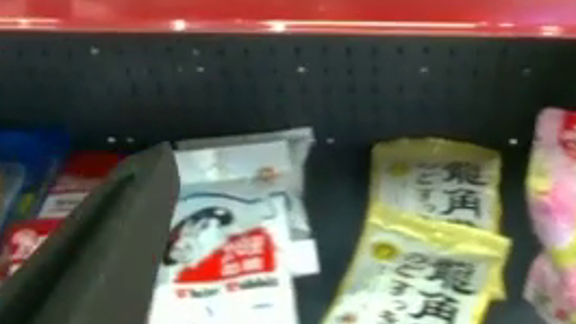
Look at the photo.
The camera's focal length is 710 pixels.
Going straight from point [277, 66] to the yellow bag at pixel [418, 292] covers 26 centimetres.
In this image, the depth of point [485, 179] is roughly 70 centimetres.
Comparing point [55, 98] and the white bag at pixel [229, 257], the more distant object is point [55, 98].
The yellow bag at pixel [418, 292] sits 61 centimetres from the camera.
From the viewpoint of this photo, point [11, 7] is 31 centimetres away.
